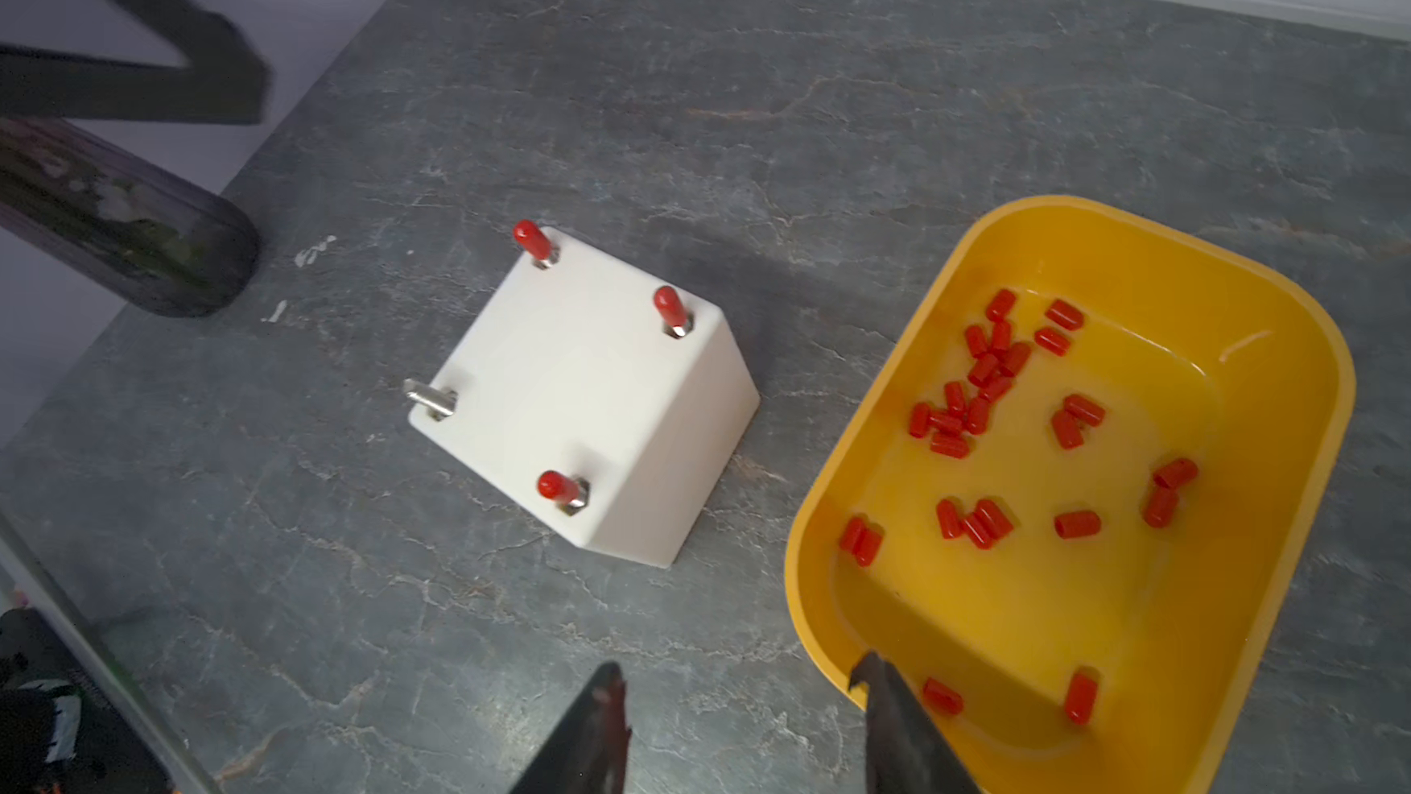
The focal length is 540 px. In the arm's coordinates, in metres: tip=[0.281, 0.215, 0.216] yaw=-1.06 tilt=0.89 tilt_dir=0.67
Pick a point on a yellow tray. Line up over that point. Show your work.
Yellow tray: pixel (1333, 388)
Spot straight below the gripper: (816, 662)
Error right in the picture ≈ 0.220 m
Error up in the picture ≈ 0.102 m
Picture right, in the arm's axes = (cos(yaw), sin(yaw)) = (cos(-1.06), sin(-1.06)) = (0.489, -0.872)
Picture up, in the arm's axes = (-sin(yaw), cos(yaw)) = (0.872, 0.489)
Move = error right × picture right + error up × picture up = 0.220 × (0.489, -0.872) + 0.102 × (0.872, 0.489) = (0.197, -0.142) m
Goal = tip + move = (0.281, 0.215) + (0.197, -0.142) = (0.478, 0.073) m
Distance to move = √(0.197² + (-0.142)²) = 0.243 m
Lined up already (within 0.02 m)? 0.243 ≥ 0.02, so no
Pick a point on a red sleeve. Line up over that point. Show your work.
Red sleeve: pixel (669, 308)
Spot straight below the gripper: (816, 662)
Error right in the picture ≈ -0.046 m
Error up in the picture ≈ 0.124 m
Picture right, in the arm's axes = (cos(yaw), sin(yaw)) = (cos(-1.06), sin(-1.06)) = (0.489, -0.872)
Picture up, in the arm's axes = (-sin(yaw), cos(yaw)) = (0.872, 0.489)
Move = error right × picture right + error up × picture up = -0.046 × (0.489, -0.872) + 0.124 × (0.872, 0.489) = (0.086, 0.101) m
Goal = tip + move = (0.281, 0.215) + (0.086, 0.101) = (0.367, 0.316) m
Distance to move = √(0.086² + 0.101²) = 0.133 m
Lined up already (within 0.02 m)? 0.133 ≥ 0.02, so no
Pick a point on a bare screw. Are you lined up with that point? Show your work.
Bare screw: pixel (431, 400)
Spot straight below the gripper: (816, 662)
Error right in the picture ≈ -0.154 m
Error up in the picture ≈ 0.097 m
Picture right, in the arm's axes = (cos(yaw), sin(yaw)) = (cos(-1.06), sin(-1.06)) = (0.489, -0.872)
Picture up, in the arm's axes = (-sin(yaw), cos(yaw)) = (0.872, 0.489)
Move = error right × picture right + error up × picture up = -0.154 × (0.489, -0.872) + 0.097 × (0.872, 0.489) = (0.009, 0.182) m
Goal = tip + move = (0.281, 0.215) + (0.009, 0.182) = (0.290, 0.397) m
Distance to move = √(0.009² + 0.182²) = 0.182 m
Lined up (within 0.02 m)? 0.182 ≥ 0.02, so no
